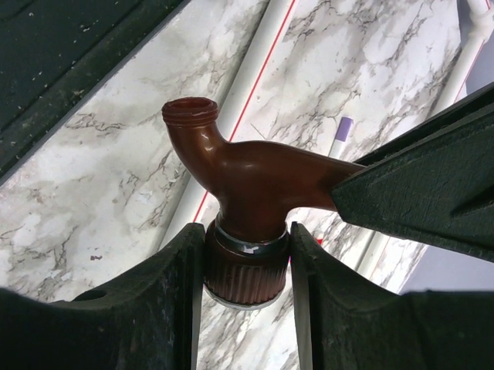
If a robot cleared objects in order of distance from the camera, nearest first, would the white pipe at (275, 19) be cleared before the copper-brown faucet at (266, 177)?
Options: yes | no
no
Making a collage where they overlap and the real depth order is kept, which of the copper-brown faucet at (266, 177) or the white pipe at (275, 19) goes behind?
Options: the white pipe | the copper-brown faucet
the white pipe
